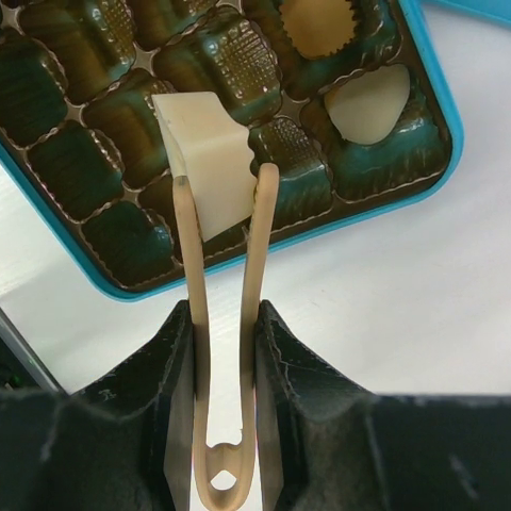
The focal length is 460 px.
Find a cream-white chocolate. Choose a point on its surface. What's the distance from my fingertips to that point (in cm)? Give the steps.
Where the fingertips would meet: at (226, 309), depth: about 15.0 cm
Cream-white chocolate: at (208, 160), depth: about 9.8 cm
Ahead = object depth - fingertip depth = 9.8 - 15.0 = -5.2 cm
Right of the fingertips: about -0.3 cm
Down from the fingertips: about -3.7 cm
Distance = sqrt(ahead^2 + right^2 + down^2) = sqrt((-5.2)^2 + (-0.3)^2 + (-3.7)^2) = 6.4 cm
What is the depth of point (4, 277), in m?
0.311
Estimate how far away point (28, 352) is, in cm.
32.9
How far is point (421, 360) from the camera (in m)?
0.318
